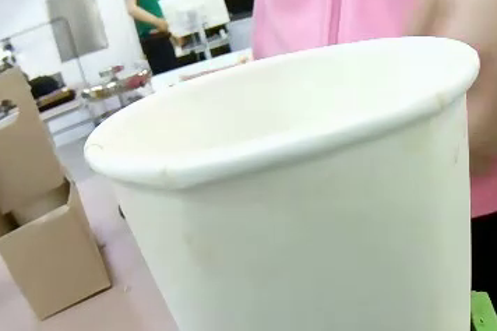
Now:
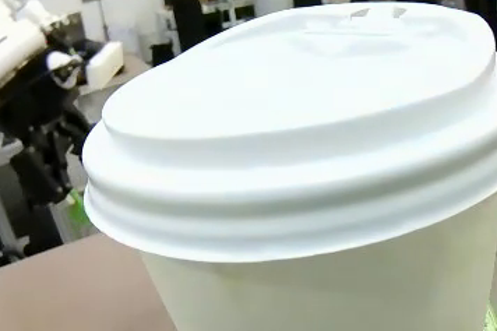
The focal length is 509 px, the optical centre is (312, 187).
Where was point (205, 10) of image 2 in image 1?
[179, 53]
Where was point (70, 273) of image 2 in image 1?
out of view
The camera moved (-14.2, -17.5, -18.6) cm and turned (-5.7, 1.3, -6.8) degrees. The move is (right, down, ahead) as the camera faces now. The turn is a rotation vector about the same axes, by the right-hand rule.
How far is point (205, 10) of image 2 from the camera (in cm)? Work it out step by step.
Match in image 1: (179, 53)
Lens distortion: too large to triangulate
Depth ≈ 487.1 cm
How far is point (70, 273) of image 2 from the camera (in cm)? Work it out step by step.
Match in image 1: out of view, so can't triangulate
Depth ≈ 80.9 cm
